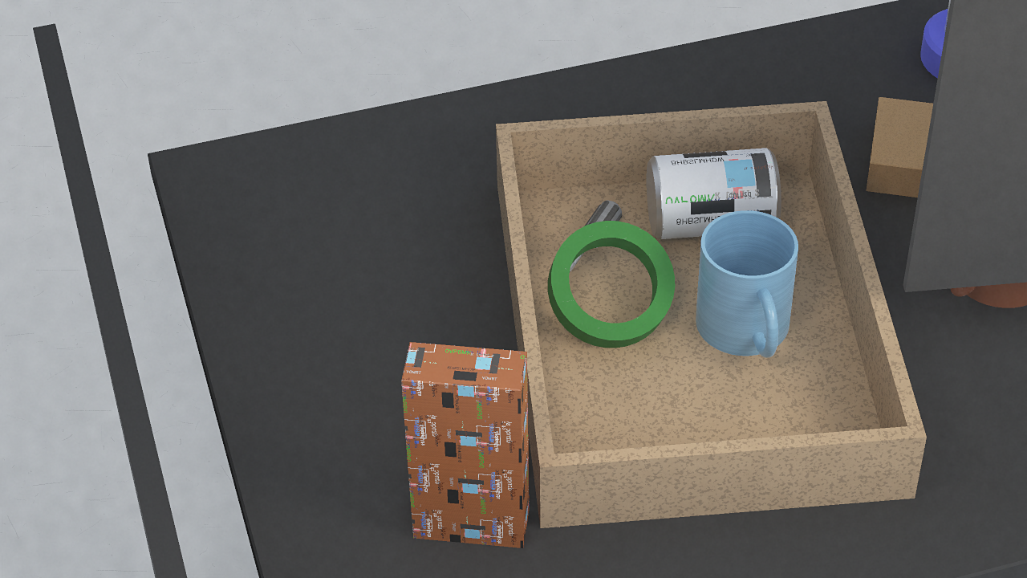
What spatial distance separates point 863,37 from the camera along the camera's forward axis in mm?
2097

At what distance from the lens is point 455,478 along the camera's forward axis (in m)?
1.608

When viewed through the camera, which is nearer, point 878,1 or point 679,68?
point 679,68

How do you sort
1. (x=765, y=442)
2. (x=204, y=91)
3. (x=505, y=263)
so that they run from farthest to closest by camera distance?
(x=204, y=91), (x=505, y=263), (x=765, y=442)

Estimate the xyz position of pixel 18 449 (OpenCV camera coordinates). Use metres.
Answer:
(-0.685, 0.221, 2.931)

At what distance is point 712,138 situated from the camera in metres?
1.919

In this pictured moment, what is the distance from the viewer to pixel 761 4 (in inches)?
141.77

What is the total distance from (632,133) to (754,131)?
112 mm

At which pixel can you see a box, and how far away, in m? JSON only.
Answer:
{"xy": [467, 443], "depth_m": 1.577}

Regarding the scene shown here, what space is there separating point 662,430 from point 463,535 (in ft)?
0.644

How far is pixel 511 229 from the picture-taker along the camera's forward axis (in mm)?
1805

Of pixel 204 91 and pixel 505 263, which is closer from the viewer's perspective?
pixel 505 263

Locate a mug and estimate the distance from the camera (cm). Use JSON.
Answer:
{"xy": [741, 299], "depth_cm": 174.9}

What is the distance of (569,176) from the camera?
76.23 inches

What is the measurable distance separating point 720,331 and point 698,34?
1.825 meters

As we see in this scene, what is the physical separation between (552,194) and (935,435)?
42.5cm

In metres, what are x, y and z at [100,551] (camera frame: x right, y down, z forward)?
(-0.546, 0.348, 2.804)

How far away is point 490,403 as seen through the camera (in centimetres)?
154.1

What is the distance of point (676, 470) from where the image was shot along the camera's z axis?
1637 millimetres
